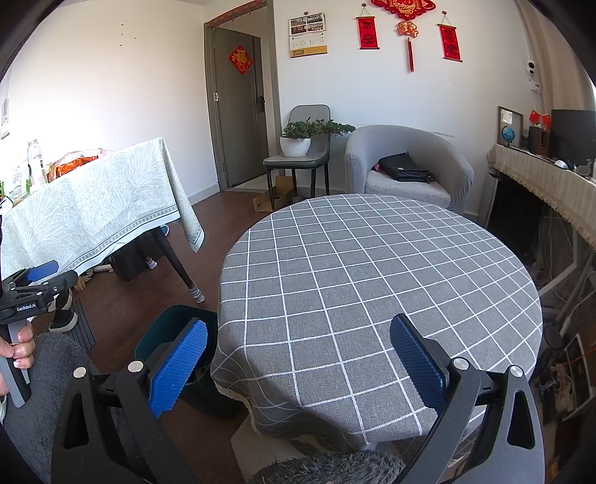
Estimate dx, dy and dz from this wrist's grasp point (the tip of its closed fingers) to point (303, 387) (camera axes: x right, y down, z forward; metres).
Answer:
(0.003, 0.070, 0.027)

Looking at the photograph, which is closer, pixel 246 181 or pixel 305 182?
pixel 305 182

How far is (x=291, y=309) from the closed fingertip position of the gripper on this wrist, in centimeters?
10.4

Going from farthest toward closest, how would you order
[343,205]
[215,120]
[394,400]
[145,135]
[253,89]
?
[253,89]
[215,120]
[145,135]
[343,205]
[394,400]

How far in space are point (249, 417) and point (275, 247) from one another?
54.5 cm

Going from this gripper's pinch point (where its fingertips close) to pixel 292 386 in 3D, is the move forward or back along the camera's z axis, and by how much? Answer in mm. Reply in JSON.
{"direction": "forward", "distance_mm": 29}

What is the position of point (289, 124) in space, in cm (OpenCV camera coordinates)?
(-5.2, -85.1, 137.6)

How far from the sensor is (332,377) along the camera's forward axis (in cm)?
16.2

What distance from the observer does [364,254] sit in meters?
0.306

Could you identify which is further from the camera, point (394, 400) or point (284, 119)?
point (284, 119)

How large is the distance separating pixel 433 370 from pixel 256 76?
3.213m

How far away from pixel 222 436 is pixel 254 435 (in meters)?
0.099

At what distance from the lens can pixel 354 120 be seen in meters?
1.497

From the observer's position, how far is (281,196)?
2.029 m

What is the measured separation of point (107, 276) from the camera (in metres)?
1.176

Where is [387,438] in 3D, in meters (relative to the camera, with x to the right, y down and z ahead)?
(0.066, 0.136, 0.115)

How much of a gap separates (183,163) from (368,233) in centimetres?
218.5

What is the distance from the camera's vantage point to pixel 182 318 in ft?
1.918

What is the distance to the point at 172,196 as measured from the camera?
2.158ft

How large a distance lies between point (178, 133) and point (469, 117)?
247.9 cm

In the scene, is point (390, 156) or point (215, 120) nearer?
point (390, 156)

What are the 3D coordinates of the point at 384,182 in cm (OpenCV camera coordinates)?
(46.3, -36.4, 111.6)

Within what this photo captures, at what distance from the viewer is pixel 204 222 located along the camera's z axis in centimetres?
174.9

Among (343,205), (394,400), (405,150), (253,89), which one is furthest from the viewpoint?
(253,89)

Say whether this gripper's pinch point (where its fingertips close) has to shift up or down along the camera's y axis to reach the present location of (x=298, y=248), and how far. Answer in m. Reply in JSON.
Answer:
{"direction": "up", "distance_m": 0.041}

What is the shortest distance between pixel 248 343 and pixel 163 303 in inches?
39.52

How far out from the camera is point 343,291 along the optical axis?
0.813 ft
